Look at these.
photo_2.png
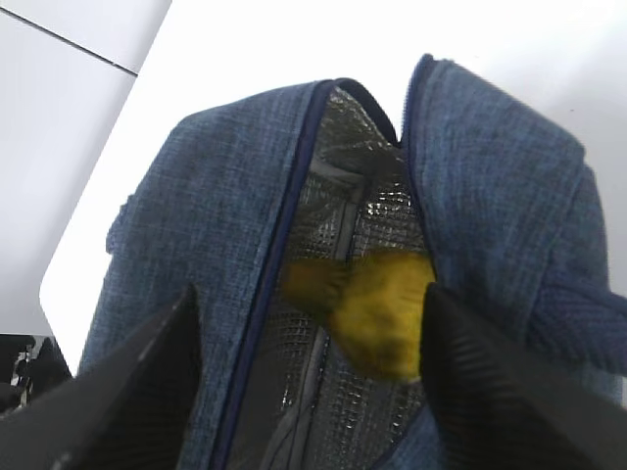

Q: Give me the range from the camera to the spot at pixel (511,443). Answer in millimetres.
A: Estimated at 73 millimeters.
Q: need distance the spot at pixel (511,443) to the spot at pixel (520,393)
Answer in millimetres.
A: Roughly 7 millimeters in a straight line.
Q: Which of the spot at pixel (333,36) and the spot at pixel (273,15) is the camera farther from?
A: the spot at pixel (273,15)
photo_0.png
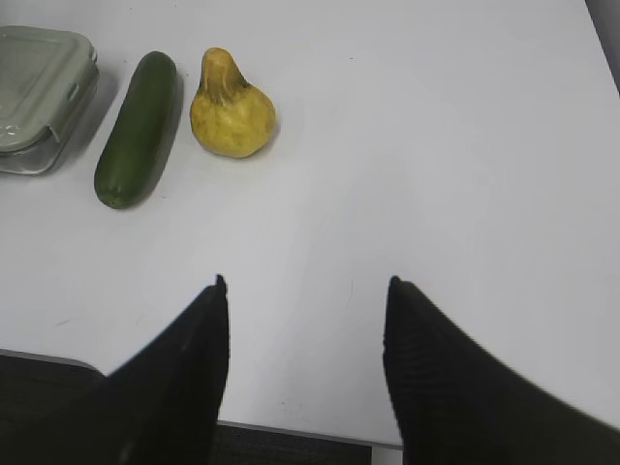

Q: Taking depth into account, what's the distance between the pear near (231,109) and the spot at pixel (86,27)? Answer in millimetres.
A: Just about 256 millimeters.
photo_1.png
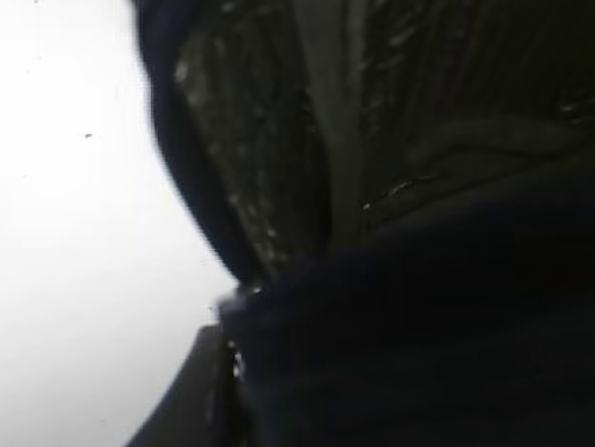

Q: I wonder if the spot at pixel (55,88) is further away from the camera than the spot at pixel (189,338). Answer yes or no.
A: Yes.
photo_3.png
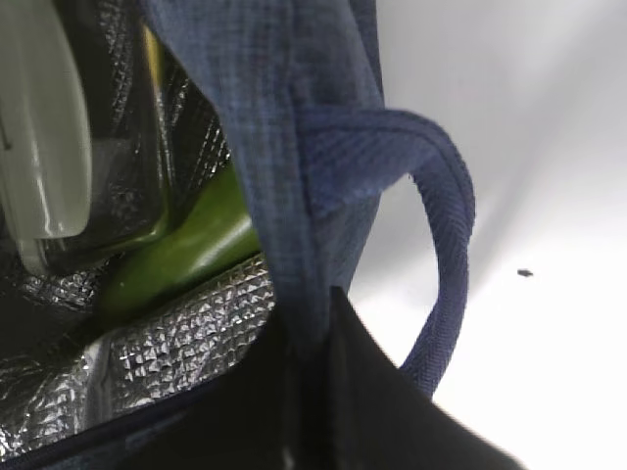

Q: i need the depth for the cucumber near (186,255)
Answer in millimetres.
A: 200 millimeters from the camera.
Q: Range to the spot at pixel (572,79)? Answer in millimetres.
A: I'd estimate 205 millimeters.
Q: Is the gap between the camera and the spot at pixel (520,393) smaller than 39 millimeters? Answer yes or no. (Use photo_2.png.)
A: No.
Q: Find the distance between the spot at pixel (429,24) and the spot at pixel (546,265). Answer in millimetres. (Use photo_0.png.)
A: Somewhere around 319 millimeters.
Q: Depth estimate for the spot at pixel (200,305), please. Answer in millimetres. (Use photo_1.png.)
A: Roughly 205 millimeters from the viewpoint.
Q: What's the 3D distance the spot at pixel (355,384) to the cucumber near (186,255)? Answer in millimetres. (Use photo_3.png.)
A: I get 138 millimeters.
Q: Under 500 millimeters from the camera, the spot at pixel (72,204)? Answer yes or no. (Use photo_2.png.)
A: No.
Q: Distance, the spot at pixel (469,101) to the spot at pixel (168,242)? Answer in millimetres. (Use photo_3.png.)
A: Just about 146 millimeters.
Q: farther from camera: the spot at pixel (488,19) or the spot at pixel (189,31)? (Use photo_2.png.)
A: The spot at pixel (189,31) sits farther back.
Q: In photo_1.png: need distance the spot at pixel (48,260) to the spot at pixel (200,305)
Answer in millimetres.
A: roughly 59 millimeters
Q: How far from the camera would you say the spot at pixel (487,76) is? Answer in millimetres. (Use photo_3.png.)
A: 215 millimeters from the camera.
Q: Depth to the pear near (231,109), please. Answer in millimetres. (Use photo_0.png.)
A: Approximately 386 millimeters.
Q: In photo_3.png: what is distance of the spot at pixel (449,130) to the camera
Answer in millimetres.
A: 224 millimeters or so.
